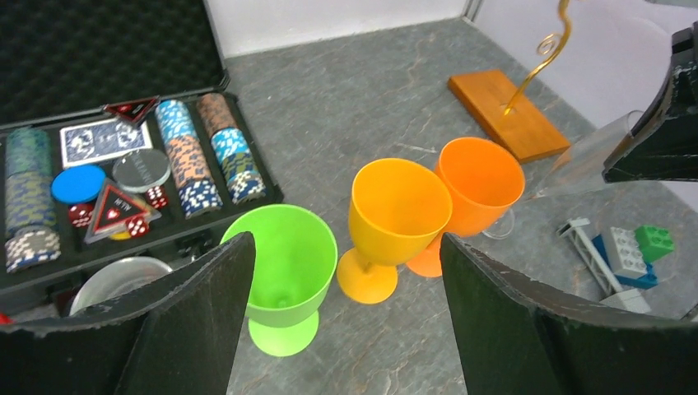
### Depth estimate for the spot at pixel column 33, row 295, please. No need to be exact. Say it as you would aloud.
Three hundred twenty-six millimetres.

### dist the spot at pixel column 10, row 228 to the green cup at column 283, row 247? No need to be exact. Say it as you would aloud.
Two hundred sixty-seven millimetres.

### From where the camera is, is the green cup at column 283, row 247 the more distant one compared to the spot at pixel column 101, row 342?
Yes.

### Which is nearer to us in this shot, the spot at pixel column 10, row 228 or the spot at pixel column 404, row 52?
The spot at pixel column 10, row 228.

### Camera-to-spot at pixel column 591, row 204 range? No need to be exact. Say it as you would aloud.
Five hundred fifty-five millimetres.

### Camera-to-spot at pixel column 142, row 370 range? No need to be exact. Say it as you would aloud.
Sixty-eight millimetres.

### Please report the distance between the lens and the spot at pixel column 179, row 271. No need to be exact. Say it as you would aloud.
One hundred two millimetres.

